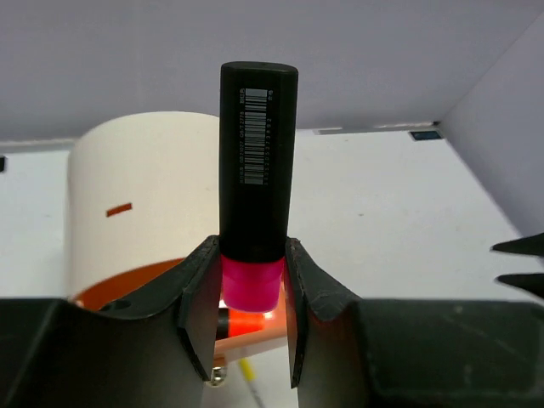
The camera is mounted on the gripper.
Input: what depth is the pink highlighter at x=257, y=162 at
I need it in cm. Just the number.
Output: 11.2
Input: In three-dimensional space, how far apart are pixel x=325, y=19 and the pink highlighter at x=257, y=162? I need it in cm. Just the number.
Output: 55.4
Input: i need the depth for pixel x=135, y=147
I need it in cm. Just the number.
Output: 30.6
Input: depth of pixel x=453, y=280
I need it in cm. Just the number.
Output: 63.4
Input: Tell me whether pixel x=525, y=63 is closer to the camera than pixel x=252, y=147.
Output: No.
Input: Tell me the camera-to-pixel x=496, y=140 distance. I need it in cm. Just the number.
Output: 82.8
